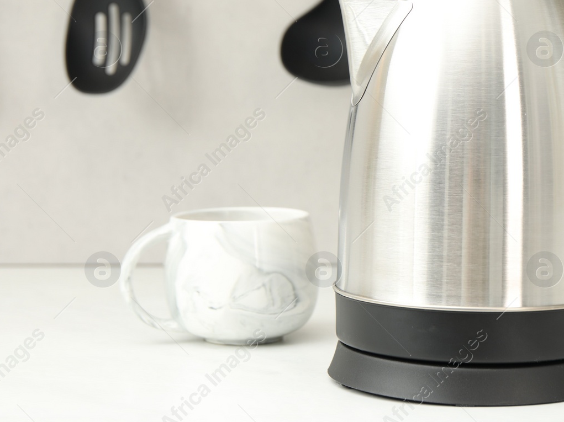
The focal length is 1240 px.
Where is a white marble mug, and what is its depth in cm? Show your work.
Position in the image: (231, 274)
Edges: (122, 279), (304, 268)
Apparent size = √((304 - 122)² + (279 - 268)²) = 182 px
Actual size ≈ 10.7 cm
Distance = focal length · actual size / apparent size = 1240 · 10.7 / 182 = 72.9 cm
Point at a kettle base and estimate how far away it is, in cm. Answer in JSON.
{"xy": [474, 379], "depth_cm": 62.4}
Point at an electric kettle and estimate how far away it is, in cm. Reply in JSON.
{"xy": [505, 175], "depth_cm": 62.0}
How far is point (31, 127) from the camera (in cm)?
98.3
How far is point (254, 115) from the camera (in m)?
0.994
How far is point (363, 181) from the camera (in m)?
0.648
